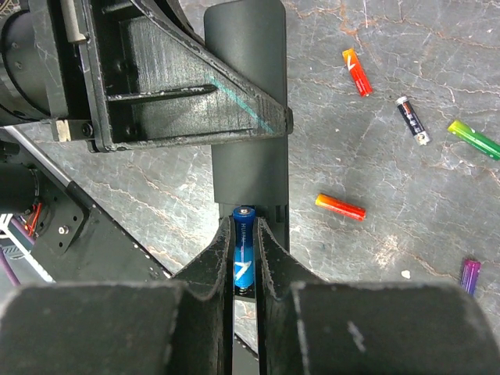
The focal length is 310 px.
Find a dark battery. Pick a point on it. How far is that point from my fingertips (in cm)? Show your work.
Where the fingertips would meet: pixel (244, 225), depth: about 14.9 cm
Dark battery: pixel (417, 129), depth: about 24.3 cm
Forward = object depth - fingertip depth = 24.3 - 14.9 = 9.4 cm
Right of the fingertips: about 13.8 cm
Down from the fingertips: about -6.5 cm
Distance = sqrt(forward^2 + right^2 + down^2) = sqrt(9.4^2 + 13.8^2 + (-6.5)^2) = 17.9 cm
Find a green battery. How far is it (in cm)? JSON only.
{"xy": [481, 142], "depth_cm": 22.9}
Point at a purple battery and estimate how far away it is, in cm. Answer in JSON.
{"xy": [471, 266], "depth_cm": 23.2}
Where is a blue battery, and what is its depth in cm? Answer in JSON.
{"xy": [244, 215], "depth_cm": 14.4}
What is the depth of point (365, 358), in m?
0.03
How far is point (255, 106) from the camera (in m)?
0.13
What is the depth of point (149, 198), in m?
0.34
